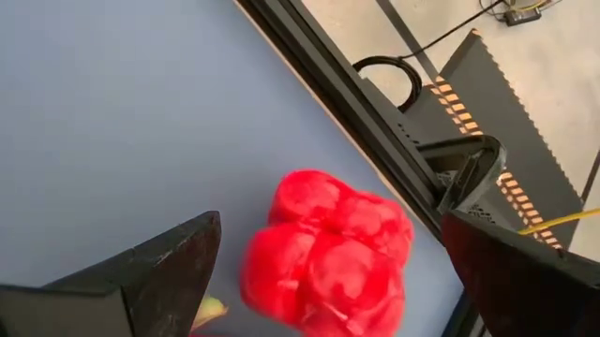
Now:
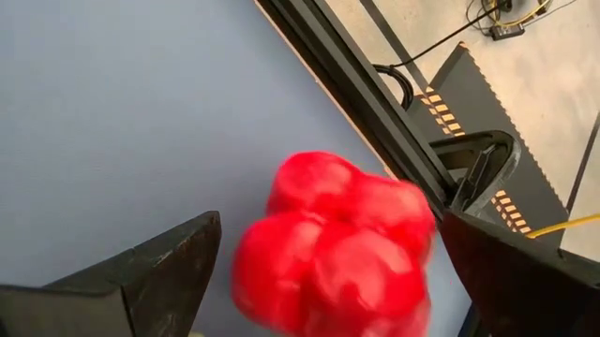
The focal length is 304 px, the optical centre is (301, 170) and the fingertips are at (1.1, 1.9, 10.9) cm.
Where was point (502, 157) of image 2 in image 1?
[488, 161]
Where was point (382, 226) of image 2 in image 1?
[364, 236]
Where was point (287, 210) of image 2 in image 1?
[286, 221]
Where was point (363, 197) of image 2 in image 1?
[349, 212]
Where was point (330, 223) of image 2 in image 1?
[321, 234]
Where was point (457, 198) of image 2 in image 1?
[444, 201]
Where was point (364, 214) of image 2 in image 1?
[349, 226]
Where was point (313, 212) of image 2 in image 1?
[308, 223]
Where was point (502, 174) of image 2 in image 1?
[489, 177]
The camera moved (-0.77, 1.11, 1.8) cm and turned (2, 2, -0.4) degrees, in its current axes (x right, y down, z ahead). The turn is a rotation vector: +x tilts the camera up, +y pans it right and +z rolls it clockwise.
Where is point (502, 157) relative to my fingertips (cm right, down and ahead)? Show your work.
Match in image 1: (488, 161)
Lens distortion: small
Without the rotation = (488, 161) rotated by (-2, -2, 0.4) degrees = (474, 173)
Shift in x = 474 − 502 = -28 px
Pixels from centre = 474 − 301 = 173 px
Depth = (focal length × move right − pixels from centre × move ahead) ÷ shift = (304 × (-0.77) − 173 × 1.8) ÷ (-28) = (-234.08 − 311.4) ÷ (-28) = -545.48 ÷ (-28) = 19.5 cm
Right of the camera = (x − centre x) × depth ÷ focal length = (502 − 301) × 19.5 ÷ 304 = 12.9 cm
Down from the camera = (y − centre y) × depth ÷ focal length = (157 − 170) × 19.5 ÷ 304 = -0.8 cm
Offset = (right, down, depth) − fingertips = (12.9, -0.8, 19.5) − (1.1, 1.9, 10.9) = (11.8, -2.7, 8.6) cm
Between the fingers? no
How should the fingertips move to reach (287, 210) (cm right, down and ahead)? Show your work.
Match in image 1: (286, 221)
Lens distortion: small
Without the rotation = (286, 221) rotated by (-2, -2, 0.4) degrees = (275, 232)
Shift in y = 232 − 210 = 22 px
Pixels from centre = 232 − 170 = 62 px
Depth = (focal length × move down − pixels from centre × move ahead) ÷ shift = (304 × 1.11 − 62 × 1.8) ÷ 22 = (337.44 − 111.6) ÷ 22 = 225.84 ÷ 22 = 10.3 cm
Right of the camera = (x − centre x) × depth ÷ focal length = (287 − 301) × 10.3 ÷ 304 = -0.5 cm
Down from the camera = (y − centre y) × depth ÷ focal length = (210 − 170) × 10.3 ÷ 304 = 1.4 cm
Offset = (right, down, depth) − fingertips = (-0.5, 1.4, 10.3) − (1.1, 1.9, 10.9) = (-1.6, -0.5, -0.6) cm
Between the fingers? yes
